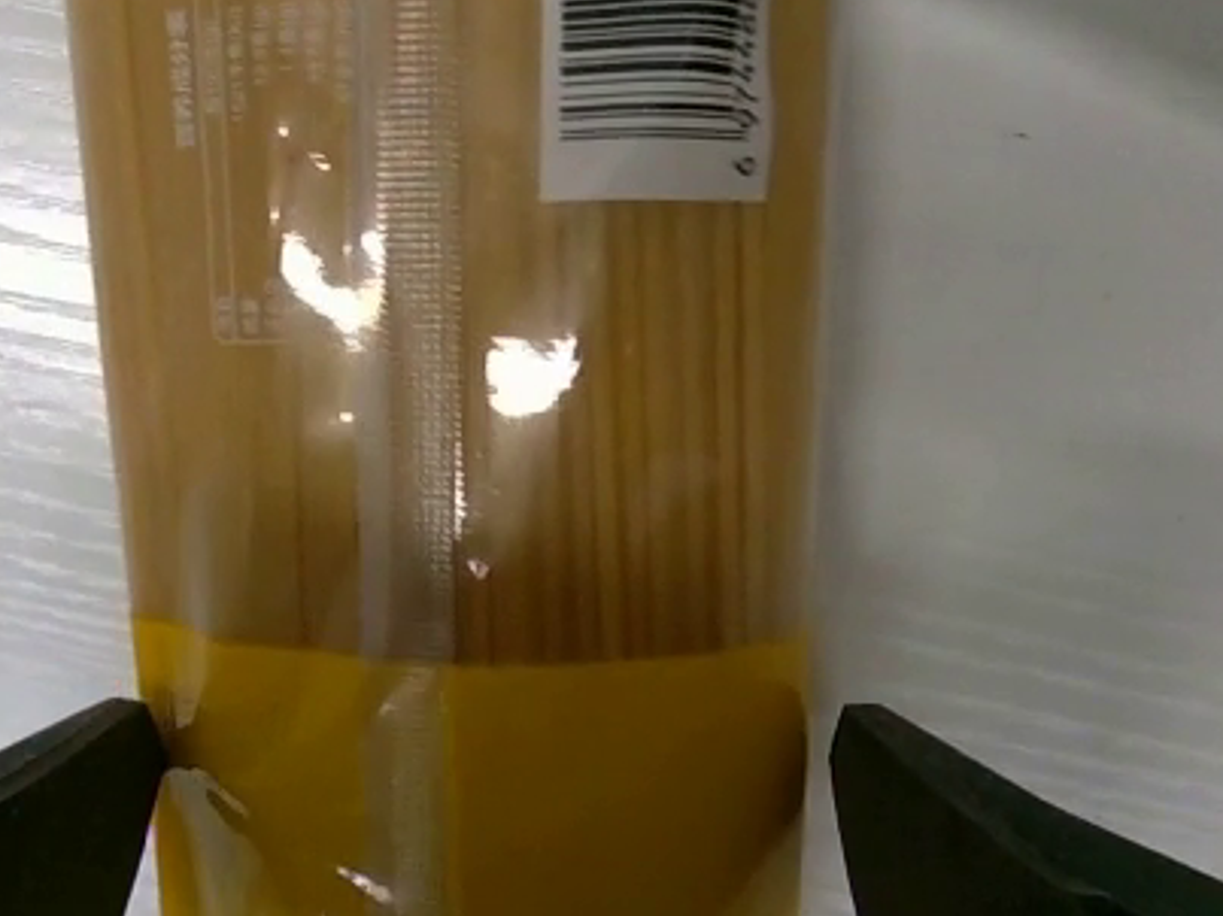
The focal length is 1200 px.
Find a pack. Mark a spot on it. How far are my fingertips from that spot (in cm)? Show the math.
Where the fingertips would meet: at (490, 726), depth ≈ 14.9 cm
Pack: at (468, 429), depth ≈ 12.2 cm
Forward = object depth − fingertip depth = 12.2 − 14.9 = -2.7 cm
Right of the fingertips ≈ -0.1 cm
Down from the fingertips ≈ -3.4 cm
Total distance = √(forward² + right² + down²) = √((-2.7)² + (-0.1)² + (-3.4)²) = 4.3 cm
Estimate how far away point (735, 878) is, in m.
0.139
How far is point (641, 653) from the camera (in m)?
0.129
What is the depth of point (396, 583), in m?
0.126
